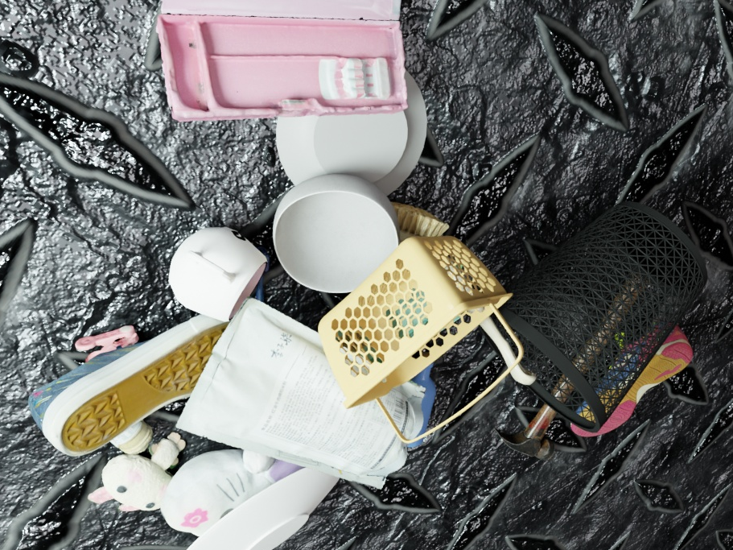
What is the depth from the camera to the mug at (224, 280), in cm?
72.6
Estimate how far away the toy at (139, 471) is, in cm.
83.3
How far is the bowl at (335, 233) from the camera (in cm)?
79.2
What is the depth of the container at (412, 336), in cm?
77.7
